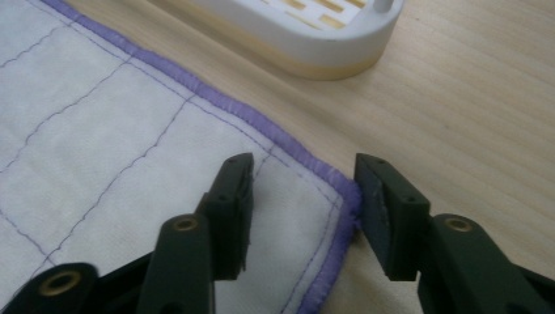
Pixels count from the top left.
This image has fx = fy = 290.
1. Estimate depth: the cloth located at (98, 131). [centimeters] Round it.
about 13 centimeters
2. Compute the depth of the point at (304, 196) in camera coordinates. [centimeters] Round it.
about 11 centimeters
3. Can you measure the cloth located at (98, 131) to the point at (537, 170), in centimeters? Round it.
about 19 centimeters
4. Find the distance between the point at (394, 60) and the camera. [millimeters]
about 138 millimeters
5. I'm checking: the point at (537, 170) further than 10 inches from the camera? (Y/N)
N
